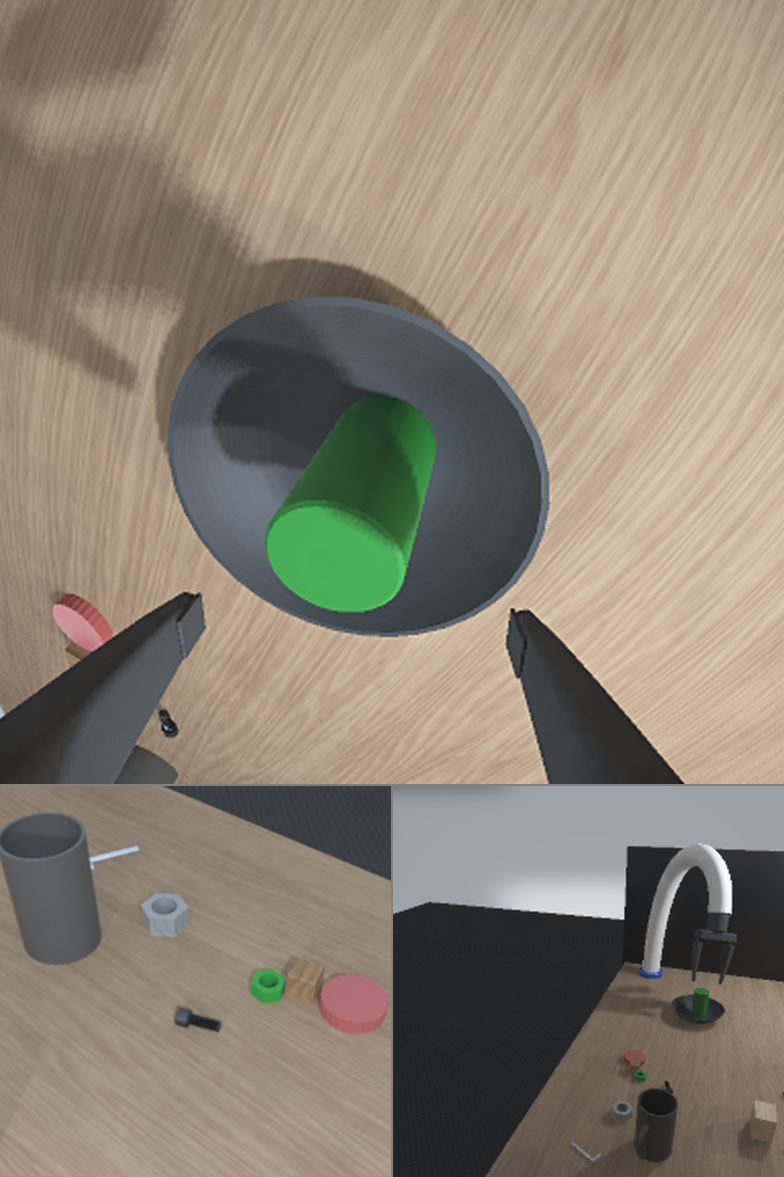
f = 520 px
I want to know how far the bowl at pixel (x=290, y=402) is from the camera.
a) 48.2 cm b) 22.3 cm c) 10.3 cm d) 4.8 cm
b) 22.3 cm

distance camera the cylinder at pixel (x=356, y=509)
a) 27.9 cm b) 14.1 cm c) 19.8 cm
b) 14.1 cm

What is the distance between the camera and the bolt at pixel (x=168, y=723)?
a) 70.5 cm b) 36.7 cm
b) 36.7 cm

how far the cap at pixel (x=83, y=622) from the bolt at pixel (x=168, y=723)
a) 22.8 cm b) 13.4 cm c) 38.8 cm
b) 13.4 cm

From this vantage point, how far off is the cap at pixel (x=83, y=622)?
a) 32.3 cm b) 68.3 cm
a) 32.3 cm

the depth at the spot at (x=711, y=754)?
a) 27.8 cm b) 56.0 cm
a) 27.8 cm

